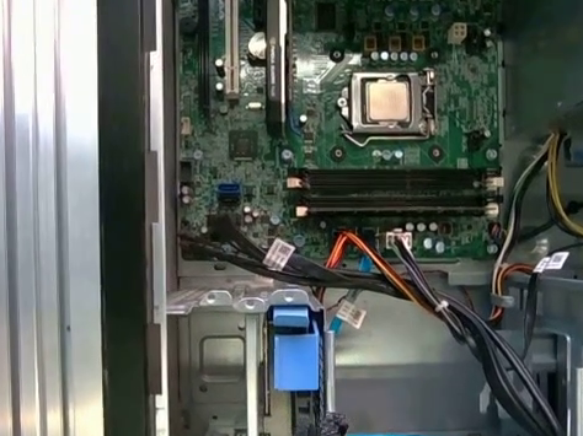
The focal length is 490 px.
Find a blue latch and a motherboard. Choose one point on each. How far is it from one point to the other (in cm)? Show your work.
Blue latch: at (297, 339), depth ≈ 23.0 cm
Motherboard: at (338, 79), depth ≈ 36.9 cm
Gap across the image ≈ 17.8 cm
Depth gap = 36.9 − 23.0 = 13.9 cm
Total distance = √(gap across the image² + depth gap²) = √(17.8² + 13.9²) = 22.6 cm
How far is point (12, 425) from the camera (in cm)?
38.5
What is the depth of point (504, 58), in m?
0.382
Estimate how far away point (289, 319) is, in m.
0.224
